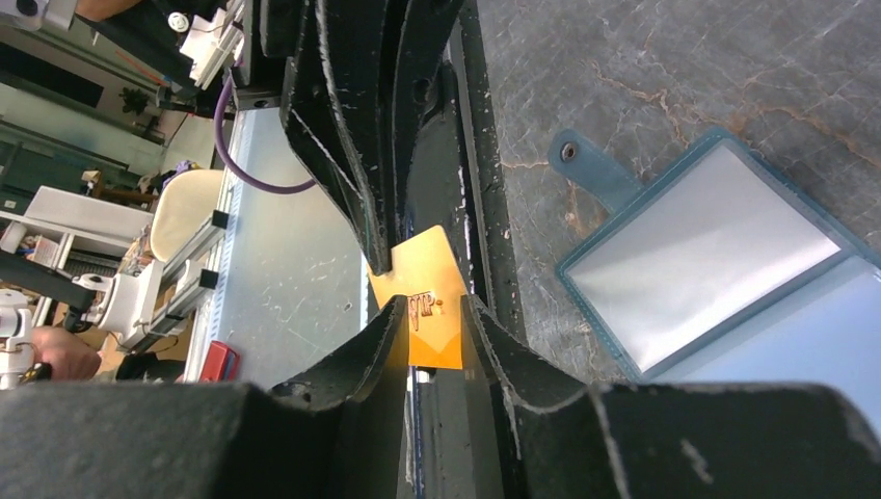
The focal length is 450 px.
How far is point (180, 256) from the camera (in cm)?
81.3
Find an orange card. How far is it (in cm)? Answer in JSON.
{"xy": [423, 278], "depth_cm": 17.5}
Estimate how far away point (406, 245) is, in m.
0.18
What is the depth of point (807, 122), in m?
0.19
